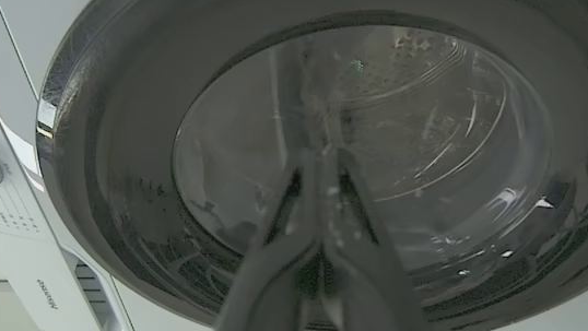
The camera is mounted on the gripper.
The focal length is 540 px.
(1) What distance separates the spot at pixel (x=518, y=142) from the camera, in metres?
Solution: ~0.438m
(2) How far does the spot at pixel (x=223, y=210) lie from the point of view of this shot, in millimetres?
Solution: ~500mm
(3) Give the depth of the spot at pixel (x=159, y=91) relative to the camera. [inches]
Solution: ~13.9in
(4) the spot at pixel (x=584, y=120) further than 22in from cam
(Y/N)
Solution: N
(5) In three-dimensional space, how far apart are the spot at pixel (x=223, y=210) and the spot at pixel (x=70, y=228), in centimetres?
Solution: ~13.0cm
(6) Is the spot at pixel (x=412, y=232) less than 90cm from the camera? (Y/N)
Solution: Y
